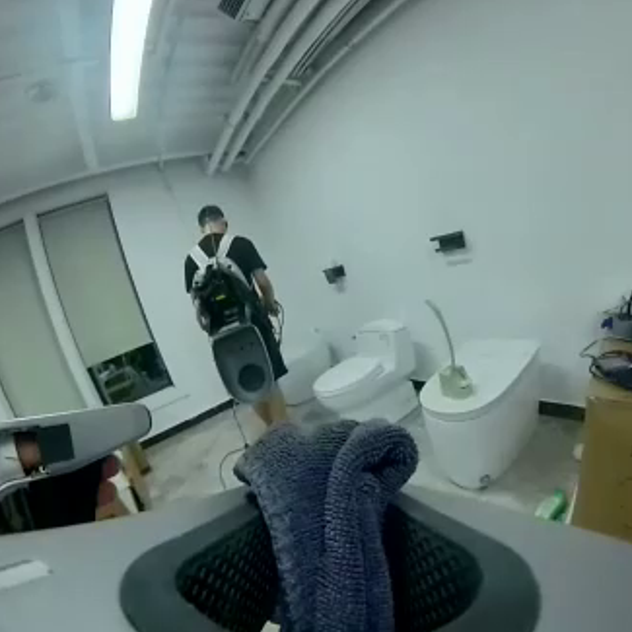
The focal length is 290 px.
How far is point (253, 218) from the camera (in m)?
3.193
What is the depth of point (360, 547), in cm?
7.2
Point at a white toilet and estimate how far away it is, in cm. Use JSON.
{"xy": [368, 387], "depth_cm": 176.9}
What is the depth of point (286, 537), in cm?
7.2
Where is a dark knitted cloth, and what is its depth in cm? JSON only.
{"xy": [321, 487], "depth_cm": 8.1}
